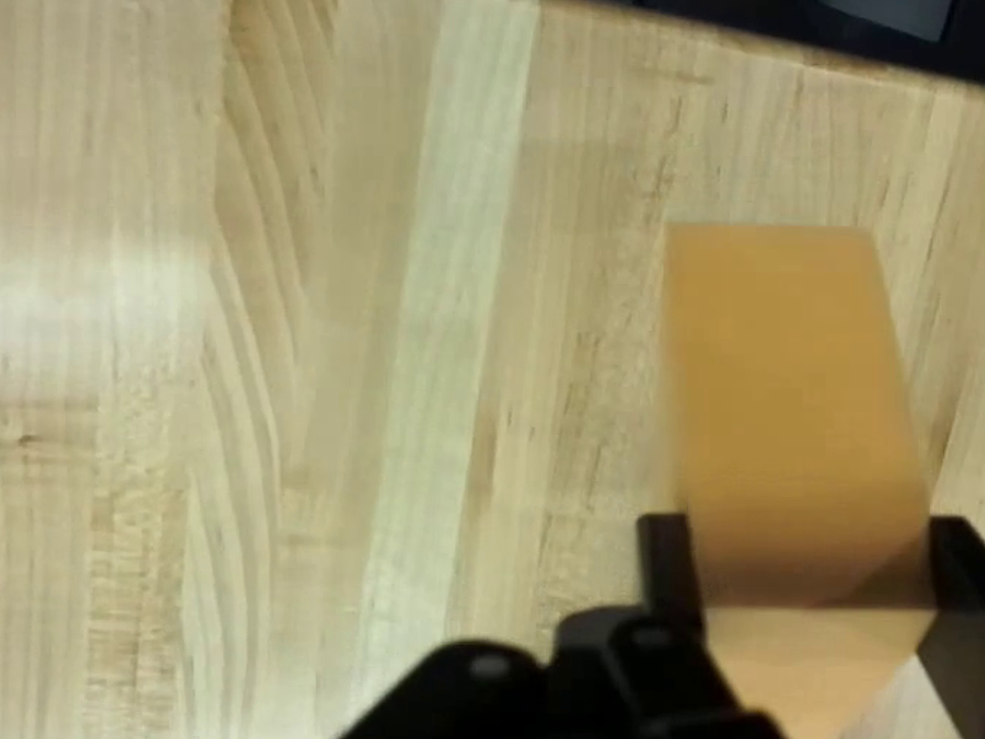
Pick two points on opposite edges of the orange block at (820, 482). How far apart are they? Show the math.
Physical span ≈ 3.9 cm
Edge pixels: (673, 495), (925, 474)
Span in the image = √((925 − 673)² + (495 − 474)²) = 253 px
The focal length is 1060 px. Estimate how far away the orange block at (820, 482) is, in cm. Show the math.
Depth = focal length × physical span / span in the image = 1060 × 3.9 / 253 = 16.3 cm
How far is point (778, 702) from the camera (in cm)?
17.3
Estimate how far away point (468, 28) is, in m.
0.288
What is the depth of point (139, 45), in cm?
27.5
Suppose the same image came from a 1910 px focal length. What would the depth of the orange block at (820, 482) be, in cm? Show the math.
Depth = focal length × physical span / span in the image = 1910 × 3.9 / 253 = 29.4 cm
